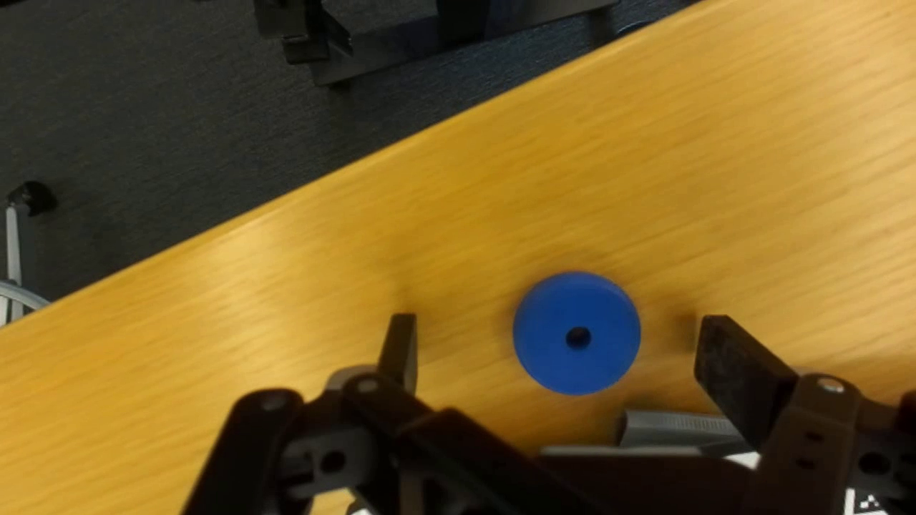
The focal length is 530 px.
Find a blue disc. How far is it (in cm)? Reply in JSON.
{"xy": [577, 319], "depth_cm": 14.7}
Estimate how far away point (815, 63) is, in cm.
14.7
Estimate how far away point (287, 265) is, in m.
0.16
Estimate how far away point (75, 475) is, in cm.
17.7
